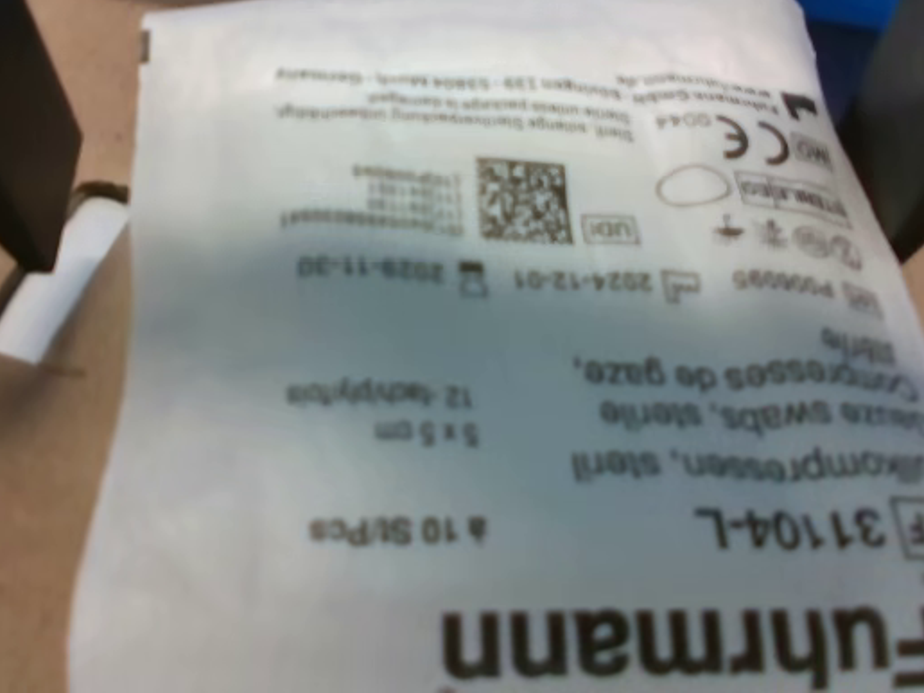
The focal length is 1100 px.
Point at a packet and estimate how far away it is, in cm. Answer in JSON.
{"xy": [524, 370], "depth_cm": 9.0}
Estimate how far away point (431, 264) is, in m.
0.094
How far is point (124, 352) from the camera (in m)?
0.116
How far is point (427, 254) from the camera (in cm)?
9.4
